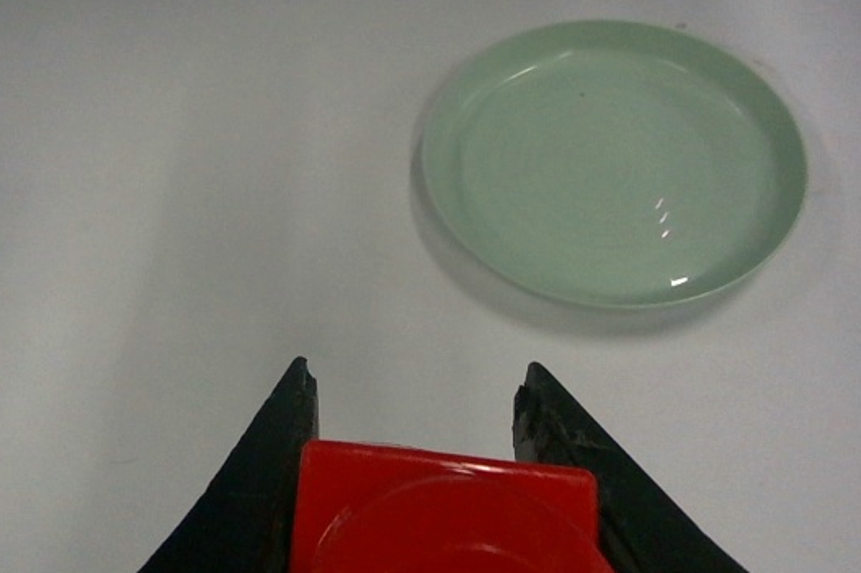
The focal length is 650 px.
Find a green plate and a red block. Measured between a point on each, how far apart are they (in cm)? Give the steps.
Green plate: pixel (613, 162), depth ≈ 34.2 cm
Red block: pixel (453, 529), depth ≈ 6.4 cm
Offset across the image ≈ 14.4 cm
Depth offset = 34.2 - 6.4 = 27.8 cm
Total distance = sqrt(offset across the image^2 + depth offset^2) = sqrt(14.4^2 + 27.8^2) = 31.3 cm
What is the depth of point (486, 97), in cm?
37.7
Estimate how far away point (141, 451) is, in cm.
30.2
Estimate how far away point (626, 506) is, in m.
0.07
